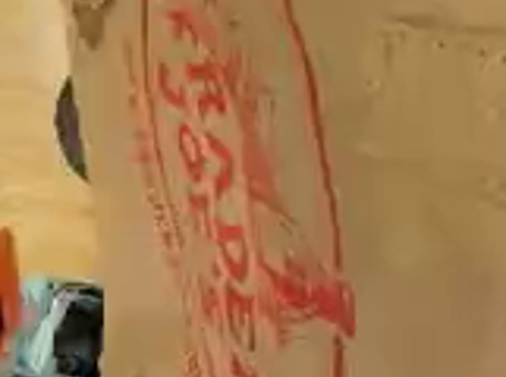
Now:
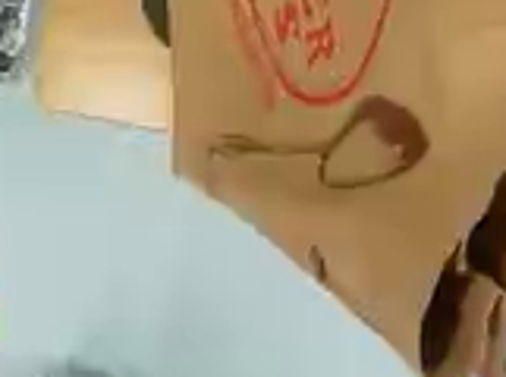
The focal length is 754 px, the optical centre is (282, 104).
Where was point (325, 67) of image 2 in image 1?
out of view
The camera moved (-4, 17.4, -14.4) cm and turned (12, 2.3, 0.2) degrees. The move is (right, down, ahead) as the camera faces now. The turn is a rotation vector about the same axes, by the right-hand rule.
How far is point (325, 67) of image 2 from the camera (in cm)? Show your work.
Match in image 1: out of view, so can't triangulate
Estimated depth: about 36.1 cm
